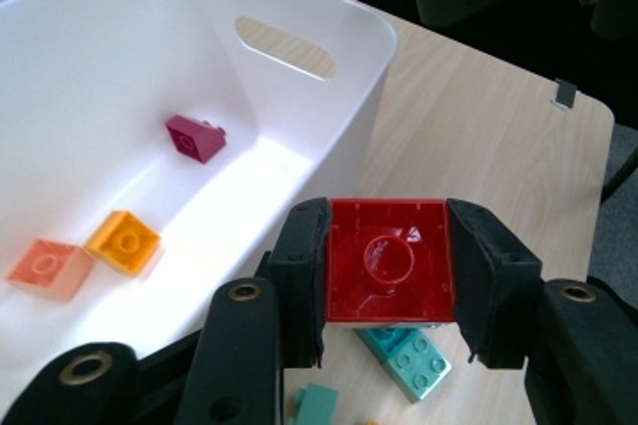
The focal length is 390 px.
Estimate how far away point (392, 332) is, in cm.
25.5
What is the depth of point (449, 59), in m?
0.466
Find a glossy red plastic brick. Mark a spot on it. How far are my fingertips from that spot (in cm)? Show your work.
Where the fingertips would meet: pixel (386, 238), depth ≈ 11.4 cm
Glossy red plastic brick: pixel (404, 225), depth ≈ 9.4 cm
Forward = object depth − fingertip depth = 9.4 − 11.4 = -2.0 cm
Right of the fingertips ≈ 0.3 cm
Down from the fingertips ≈ -0.4 cm
Distance = √(forward² + right² + down²) = √((-2.0)² + 0.3² + (-0.4)²) = 2.1 cm
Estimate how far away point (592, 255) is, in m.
1.101
